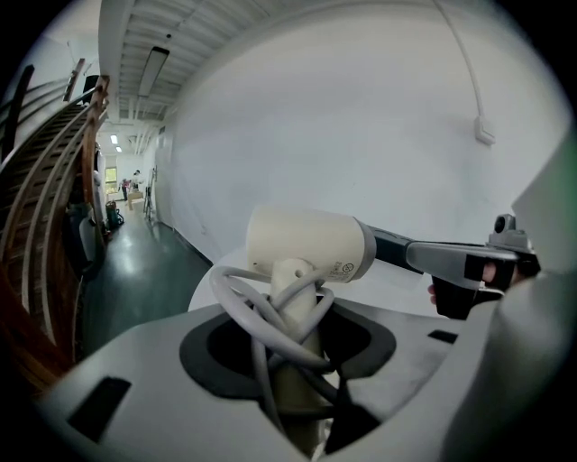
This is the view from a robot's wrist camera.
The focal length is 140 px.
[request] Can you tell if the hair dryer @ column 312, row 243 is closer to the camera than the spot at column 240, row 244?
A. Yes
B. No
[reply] A. Yes
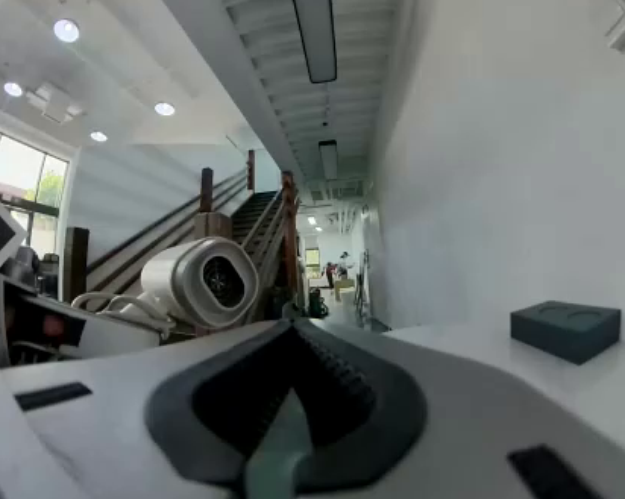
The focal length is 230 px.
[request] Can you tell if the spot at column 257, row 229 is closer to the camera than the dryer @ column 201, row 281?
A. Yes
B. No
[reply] B. No
